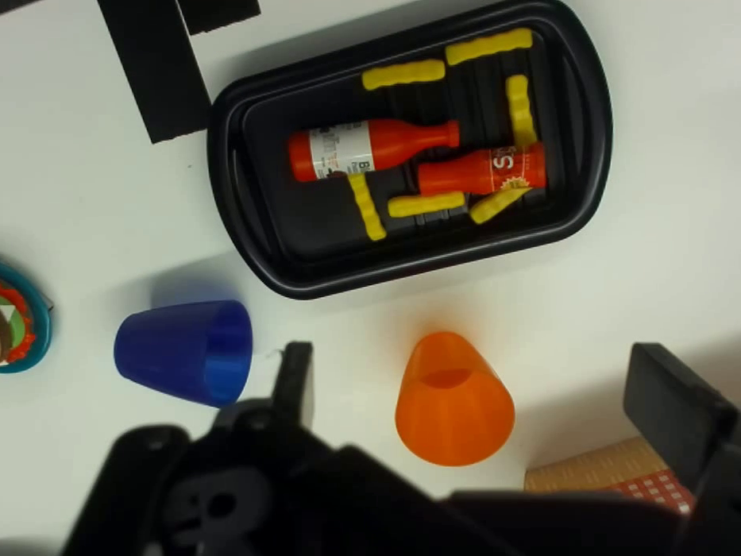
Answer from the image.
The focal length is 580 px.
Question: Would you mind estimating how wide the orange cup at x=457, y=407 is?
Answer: ~0.078 m

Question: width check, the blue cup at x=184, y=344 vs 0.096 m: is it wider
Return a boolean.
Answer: false

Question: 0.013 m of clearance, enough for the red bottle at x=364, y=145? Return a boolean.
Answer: false

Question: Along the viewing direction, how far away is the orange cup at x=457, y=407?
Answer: ~0.404 m

